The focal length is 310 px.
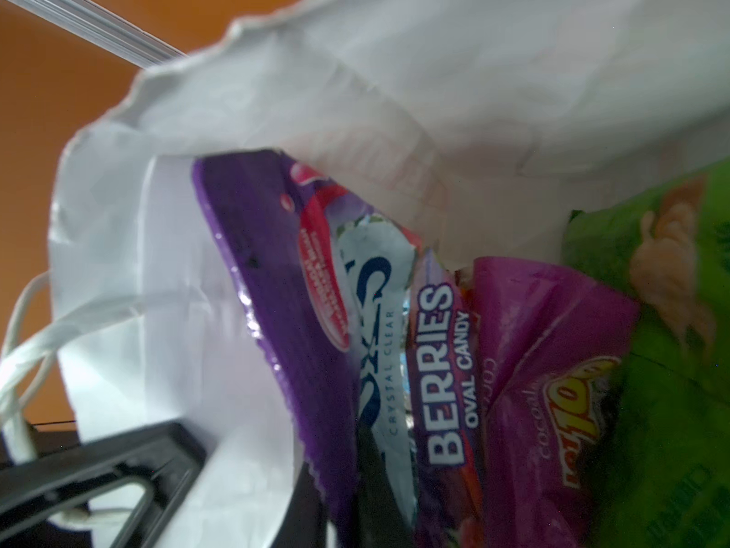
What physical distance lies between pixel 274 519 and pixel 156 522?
3.4cm

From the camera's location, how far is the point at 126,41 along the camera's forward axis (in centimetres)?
51.3

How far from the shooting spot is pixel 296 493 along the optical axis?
6.7 centimetres

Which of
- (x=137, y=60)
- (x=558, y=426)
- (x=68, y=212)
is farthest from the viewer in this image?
(x=137, y=60)

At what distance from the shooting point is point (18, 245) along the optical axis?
16.82 inches

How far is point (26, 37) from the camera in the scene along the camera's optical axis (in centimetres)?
43.8

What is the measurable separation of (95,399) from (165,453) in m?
0.02

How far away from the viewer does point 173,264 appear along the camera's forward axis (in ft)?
0.25

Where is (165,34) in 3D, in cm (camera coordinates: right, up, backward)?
(-36.7, 41.2, -52.4)

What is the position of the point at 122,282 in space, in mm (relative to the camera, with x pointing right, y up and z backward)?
(-60, -2, -71)

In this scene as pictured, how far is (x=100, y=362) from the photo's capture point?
2.72 inches

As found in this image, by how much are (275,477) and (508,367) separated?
10.7cm

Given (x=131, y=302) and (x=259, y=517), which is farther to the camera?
(x=259, y=517)

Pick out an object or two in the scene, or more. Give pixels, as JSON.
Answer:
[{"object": "small magenta packet", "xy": [544, 379]}, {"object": "green packet", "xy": [696, 379]}]

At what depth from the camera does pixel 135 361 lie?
0.07 m

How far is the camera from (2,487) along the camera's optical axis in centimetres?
6.6

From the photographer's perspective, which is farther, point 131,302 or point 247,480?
point 247,480
